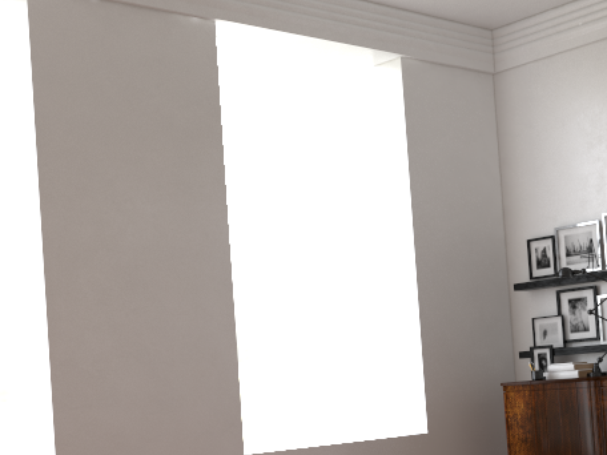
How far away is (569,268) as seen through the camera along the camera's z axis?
8.30m

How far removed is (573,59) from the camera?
348 inches

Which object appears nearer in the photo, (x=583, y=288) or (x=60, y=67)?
(x=60, y=67)

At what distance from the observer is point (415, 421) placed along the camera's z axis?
28.1 ft

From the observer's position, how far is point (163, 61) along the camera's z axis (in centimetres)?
750

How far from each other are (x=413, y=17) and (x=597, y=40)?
1.36 m

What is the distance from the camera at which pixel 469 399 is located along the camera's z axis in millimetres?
8778

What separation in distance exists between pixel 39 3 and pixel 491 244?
12.8 ft

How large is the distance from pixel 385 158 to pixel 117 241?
8.38 feet

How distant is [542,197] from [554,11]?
4.58ft

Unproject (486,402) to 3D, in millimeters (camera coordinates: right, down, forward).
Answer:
(1398, 1337, 8894)

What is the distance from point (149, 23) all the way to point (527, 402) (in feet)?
11.8

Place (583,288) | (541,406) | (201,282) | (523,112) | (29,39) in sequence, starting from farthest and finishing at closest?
1. (523,112)
2. (583,288)
3. (541,406)
4. (201,282)
5. (29,39)

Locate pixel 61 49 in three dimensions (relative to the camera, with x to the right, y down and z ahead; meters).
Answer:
(-1.37, -1.01, 7.08)

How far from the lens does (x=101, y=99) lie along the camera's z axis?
23.6 ft

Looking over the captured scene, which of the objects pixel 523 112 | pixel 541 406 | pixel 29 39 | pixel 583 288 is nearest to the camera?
pixel 29 39

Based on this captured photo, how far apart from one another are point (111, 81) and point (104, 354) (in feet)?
5.32

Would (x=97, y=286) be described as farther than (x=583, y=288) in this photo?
No

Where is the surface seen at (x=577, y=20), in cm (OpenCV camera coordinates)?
(202, -153, 876)

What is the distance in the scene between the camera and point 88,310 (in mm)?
6918

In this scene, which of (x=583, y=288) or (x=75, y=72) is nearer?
(x=75, y=72)

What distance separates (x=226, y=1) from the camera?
7.82 meters

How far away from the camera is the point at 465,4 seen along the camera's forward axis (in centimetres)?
879
